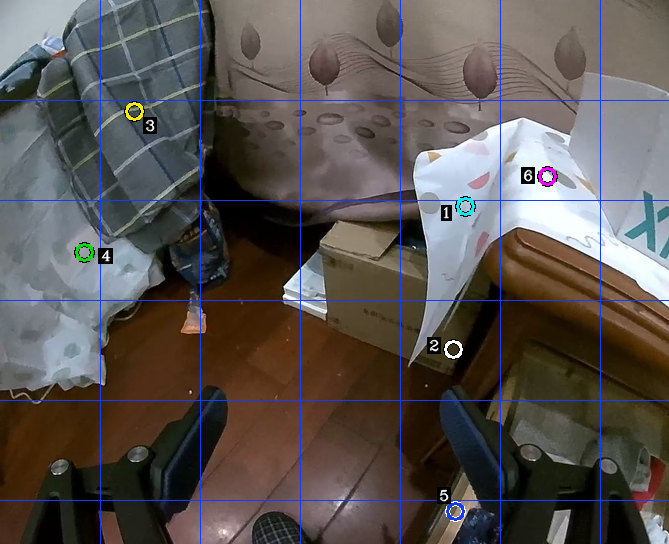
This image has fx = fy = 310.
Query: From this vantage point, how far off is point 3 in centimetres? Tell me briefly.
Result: 52 cm, roughly.
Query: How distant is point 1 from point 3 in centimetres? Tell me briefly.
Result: Roughly 69 cm in a straight line.
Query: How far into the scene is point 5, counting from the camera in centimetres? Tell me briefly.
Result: I'd estimate 16 cm.
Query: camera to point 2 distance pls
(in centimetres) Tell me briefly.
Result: I'd estimate 56 cm.
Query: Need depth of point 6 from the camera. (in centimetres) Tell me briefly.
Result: It's about 20 cm away.
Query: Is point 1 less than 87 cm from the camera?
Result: Yes
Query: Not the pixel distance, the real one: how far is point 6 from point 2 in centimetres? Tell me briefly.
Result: Roughly 43 cm in a straight line.
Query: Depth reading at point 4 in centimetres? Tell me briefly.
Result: Roughly 61 cm.
